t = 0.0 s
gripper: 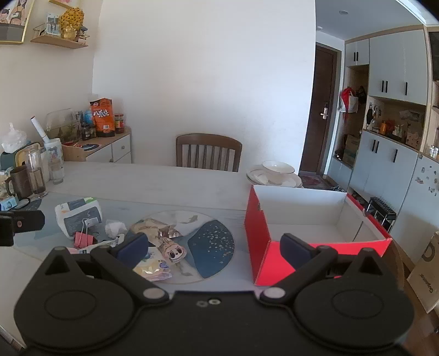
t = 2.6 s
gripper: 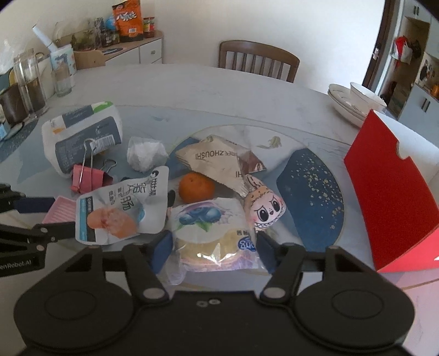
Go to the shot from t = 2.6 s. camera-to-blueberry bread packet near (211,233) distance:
0.13 m
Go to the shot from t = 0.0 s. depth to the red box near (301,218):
0.50 m
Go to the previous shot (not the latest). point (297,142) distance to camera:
1.40 m
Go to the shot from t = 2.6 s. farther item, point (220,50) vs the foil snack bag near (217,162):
Point (220,50)
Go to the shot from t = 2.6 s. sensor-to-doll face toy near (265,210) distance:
0.19 m
